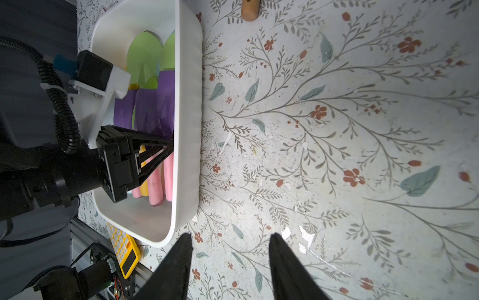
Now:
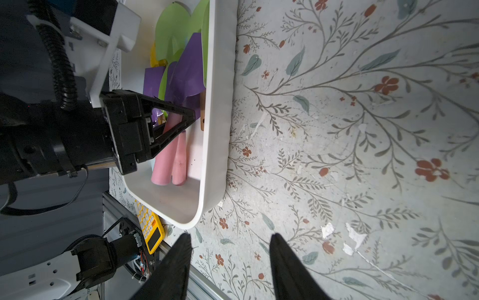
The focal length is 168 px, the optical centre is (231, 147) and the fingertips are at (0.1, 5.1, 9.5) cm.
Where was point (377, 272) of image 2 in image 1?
[325, 265]
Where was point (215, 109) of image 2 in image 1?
[184, 132]
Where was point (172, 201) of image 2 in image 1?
[146, 221]
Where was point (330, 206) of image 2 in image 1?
[287, 212]
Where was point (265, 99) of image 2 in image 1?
[229, 121]
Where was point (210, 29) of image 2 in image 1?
[176, 67]
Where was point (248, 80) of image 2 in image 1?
[214, 104]
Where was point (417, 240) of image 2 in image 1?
[349, 234]
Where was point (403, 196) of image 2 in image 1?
[337, 199]
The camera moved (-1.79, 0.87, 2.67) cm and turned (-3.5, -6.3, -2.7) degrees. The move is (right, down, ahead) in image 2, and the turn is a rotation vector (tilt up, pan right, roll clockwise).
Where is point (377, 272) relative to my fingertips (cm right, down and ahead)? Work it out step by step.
Match in image 1: (325, 265)
Lens distortion: small
Corrected for the turn = (325, 265) rotated by (3.5, 6.3, 2.7) degrees = (340, 262)
Shift in x = 340 - 377 = -37 px
Pixels from centre = 340 - 231 = 109 px
Depth = (focal length * move right - pixels from centre * move ahead) / shift = (168 * (-1.79) - 109 * 2.67) / (-37) = (-300.72 - 291.03) / (-37) = -591.75 / (-37) = 16.0 cm
Right of the camera: about 13.9 cm
Down from the camera: about 11.1 cm
Offset = (right, down, depth) - fingertips = (13.9, 11.1, 16.0) - (0.1, 5.1, 9.5) = (13.8, 6.0, 6.5) cm
Is that point where the fingertips would close? no
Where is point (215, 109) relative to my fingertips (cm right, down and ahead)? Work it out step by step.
Match in image 1: (184, 132)
Lens distortion: small
Corrected for the turn = (184, 132) rotated by (3.5, 6.3, 2.7) degrees = (204, 120)
Shift in x = 204 - 215 = -11 px
Pixels from centre = 204 - 231 = -27 px
Depth = (focal length * move right - pixels from centre * move ahead) / shift = (168 * (-1.79) - (-27) * 2.67) / (-11) = (-300.72 - (-72.09)) / (-11) = -228.63 / (-11) = 20.8 cm
Right of the camera: about -2.1 cm
Down from the camera: about -4.3 cm
Offset = (right, down, depth) - fingertips = (-2.1, -4.3, 20.8) - (0.1, 5.1, 9.5) = (-2.2, -9.4, 11.3) cm
Is that point where the fingertips would close? no
